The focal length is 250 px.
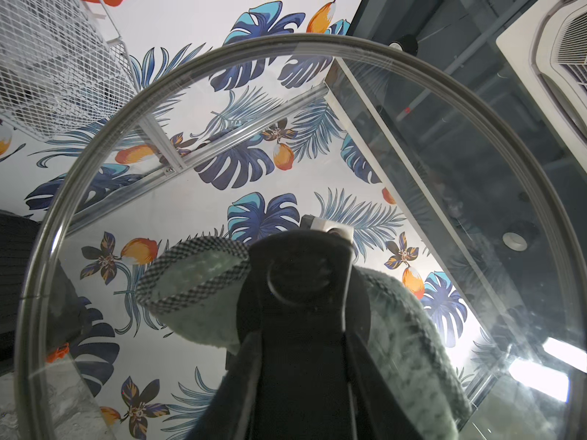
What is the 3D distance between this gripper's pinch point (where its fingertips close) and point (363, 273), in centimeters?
3.9

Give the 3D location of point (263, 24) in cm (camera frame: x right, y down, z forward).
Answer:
(-5.7, -36.3, 47.2)

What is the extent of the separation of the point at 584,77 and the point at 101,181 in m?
1.84

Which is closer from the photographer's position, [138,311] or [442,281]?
[138,311]

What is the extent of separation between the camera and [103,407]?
602mm

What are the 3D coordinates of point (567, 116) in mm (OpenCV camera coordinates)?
(1319, -464, 1085)

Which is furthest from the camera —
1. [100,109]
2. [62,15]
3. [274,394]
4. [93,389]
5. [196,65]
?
[93,389]

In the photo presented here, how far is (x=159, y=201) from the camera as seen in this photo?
72.9cm

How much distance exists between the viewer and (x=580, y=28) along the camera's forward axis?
3.016 feet

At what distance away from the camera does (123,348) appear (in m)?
0.65

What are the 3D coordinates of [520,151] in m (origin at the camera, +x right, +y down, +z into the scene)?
(0.133, -0.038, 0.135)

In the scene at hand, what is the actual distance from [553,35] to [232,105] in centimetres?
146.3

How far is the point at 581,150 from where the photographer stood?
110.8 cm

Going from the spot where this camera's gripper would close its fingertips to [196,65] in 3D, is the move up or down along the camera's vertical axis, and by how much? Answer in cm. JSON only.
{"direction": "up", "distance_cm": 13.4}

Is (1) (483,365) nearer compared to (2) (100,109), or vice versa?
(2) (100,109)

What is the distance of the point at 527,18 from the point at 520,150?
1618 millimetres

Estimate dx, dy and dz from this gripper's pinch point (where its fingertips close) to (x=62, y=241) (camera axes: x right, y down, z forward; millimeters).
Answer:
(-134, -35, 48)

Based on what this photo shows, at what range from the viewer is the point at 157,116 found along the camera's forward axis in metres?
0.54

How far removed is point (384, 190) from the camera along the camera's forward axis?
2.745 ft

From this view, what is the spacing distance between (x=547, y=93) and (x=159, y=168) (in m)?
1.74

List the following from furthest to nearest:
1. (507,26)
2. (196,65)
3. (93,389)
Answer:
(507,26) > (93,389) > (196,65)

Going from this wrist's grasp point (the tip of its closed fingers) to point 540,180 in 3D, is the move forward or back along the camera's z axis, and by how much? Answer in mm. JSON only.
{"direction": "forward", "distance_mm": 37}

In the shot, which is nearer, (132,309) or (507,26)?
(132,309)

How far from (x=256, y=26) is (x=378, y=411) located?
577mm

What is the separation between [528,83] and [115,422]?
2045 mm

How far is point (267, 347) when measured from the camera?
0.09 meters

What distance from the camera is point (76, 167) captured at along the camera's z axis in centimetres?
14.5
